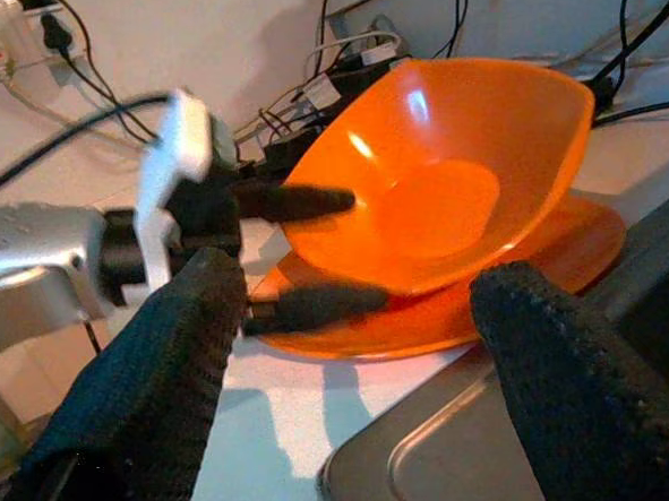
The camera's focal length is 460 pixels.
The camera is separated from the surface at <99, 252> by 22.0 cm.
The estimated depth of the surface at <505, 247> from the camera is 22.2 cm.
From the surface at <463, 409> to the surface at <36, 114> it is 68.7 cm.
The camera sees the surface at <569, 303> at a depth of 7.6 cm.
